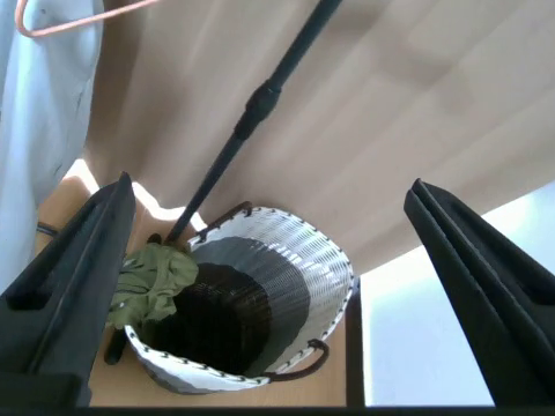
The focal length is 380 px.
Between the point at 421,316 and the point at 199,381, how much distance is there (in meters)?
0.739

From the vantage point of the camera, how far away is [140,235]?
111.4 cm

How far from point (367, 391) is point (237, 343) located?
437mm

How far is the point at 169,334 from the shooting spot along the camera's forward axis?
39.30 inches

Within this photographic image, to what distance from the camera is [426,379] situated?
1.063m

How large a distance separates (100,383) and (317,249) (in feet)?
2.025

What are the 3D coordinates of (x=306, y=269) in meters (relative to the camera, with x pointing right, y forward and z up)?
(0.074, 0.974, -0.158)

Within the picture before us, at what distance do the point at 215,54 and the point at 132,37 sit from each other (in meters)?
0.175

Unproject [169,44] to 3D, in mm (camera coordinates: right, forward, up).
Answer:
(-228, 776, 346)

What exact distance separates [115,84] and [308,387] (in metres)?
1.035

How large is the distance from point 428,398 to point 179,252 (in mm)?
822

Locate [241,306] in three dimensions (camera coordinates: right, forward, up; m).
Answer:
(-0.110, 1.124, -0.296)

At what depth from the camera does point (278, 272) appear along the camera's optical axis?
102.9 cm

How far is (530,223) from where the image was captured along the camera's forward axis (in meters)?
0.992

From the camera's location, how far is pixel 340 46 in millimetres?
772

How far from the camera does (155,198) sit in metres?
1.226

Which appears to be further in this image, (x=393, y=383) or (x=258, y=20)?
(x=393, y=383)

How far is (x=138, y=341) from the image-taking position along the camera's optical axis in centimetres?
58.3

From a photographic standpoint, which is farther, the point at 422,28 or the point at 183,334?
the point at 183,334

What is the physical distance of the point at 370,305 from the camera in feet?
4.259

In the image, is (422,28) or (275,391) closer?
(422,28)
